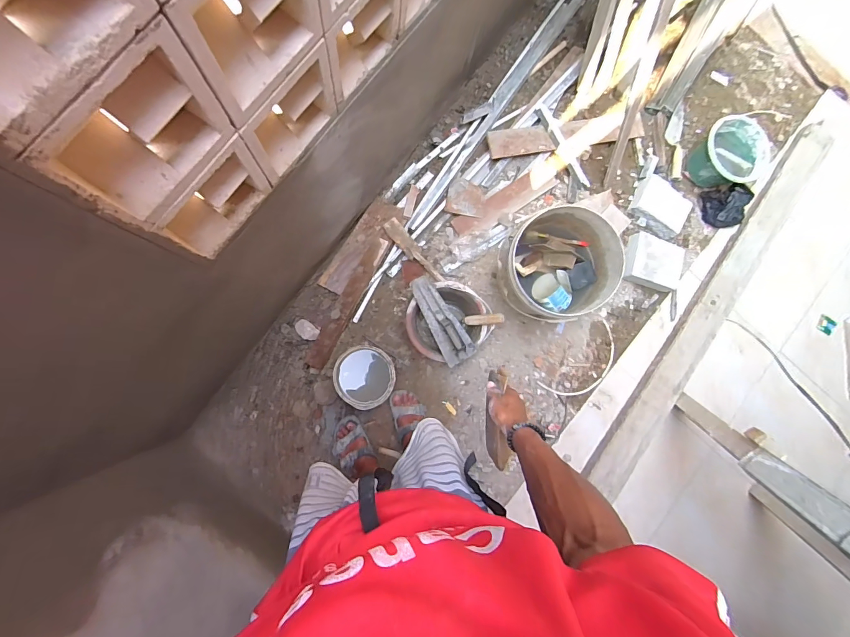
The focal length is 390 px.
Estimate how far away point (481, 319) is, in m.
1.201
